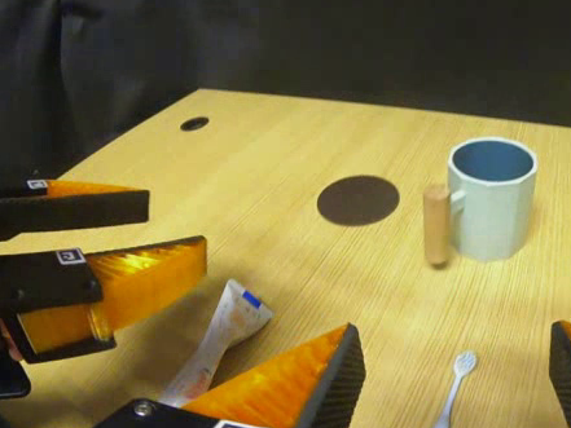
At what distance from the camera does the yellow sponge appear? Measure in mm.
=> There isn't a yellow sponge in this view.
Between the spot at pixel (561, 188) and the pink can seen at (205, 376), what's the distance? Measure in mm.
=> I can't answer that: there isn't a pink can in the photo.
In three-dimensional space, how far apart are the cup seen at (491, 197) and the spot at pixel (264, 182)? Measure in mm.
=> That's roughly 283 mm.
